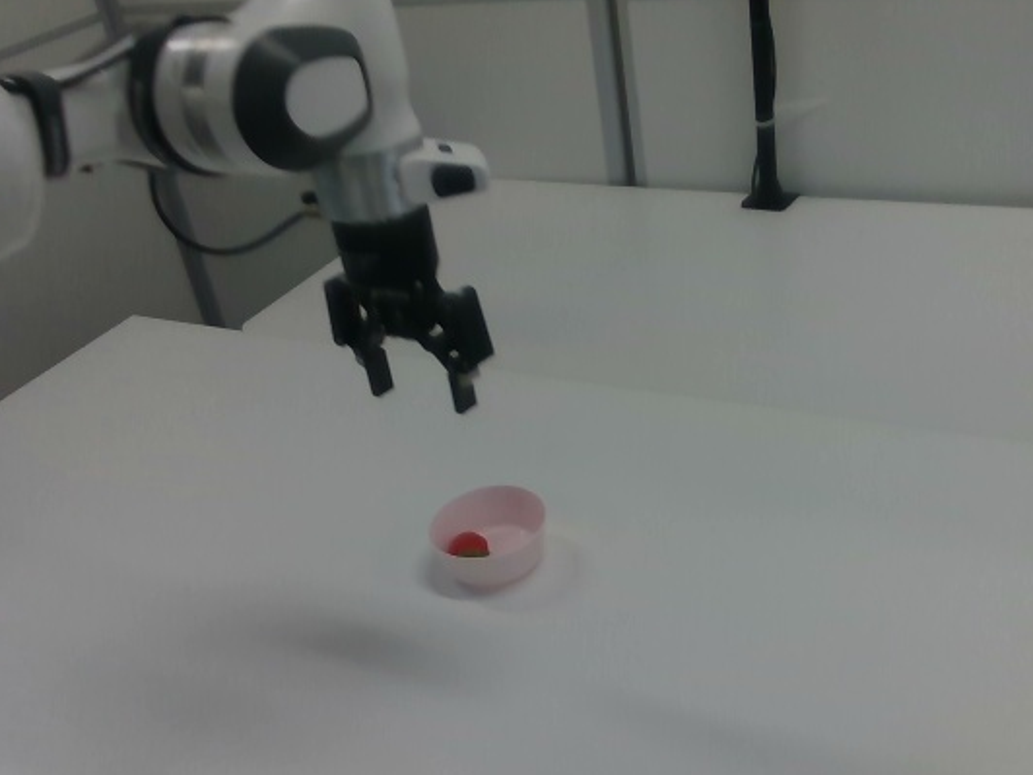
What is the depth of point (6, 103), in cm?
60.3
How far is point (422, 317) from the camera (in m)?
0.918
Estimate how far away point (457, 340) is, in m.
0.907
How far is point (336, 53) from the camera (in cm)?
77.1
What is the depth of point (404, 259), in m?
0.888
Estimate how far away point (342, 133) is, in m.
0.787
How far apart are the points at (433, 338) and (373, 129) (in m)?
0.168
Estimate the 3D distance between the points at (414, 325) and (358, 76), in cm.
20.1
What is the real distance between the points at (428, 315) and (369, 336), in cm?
6.8
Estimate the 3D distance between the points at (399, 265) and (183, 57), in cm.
20.8
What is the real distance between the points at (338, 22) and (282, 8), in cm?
3.9
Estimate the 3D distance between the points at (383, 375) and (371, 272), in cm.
13.2
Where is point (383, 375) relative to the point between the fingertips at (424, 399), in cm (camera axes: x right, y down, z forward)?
-3.7, -2.0, 1.8
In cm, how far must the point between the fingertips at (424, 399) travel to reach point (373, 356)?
5.6
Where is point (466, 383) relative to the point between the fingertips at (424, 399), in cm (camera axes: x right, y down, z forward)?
4.1, -1.1, -4.5
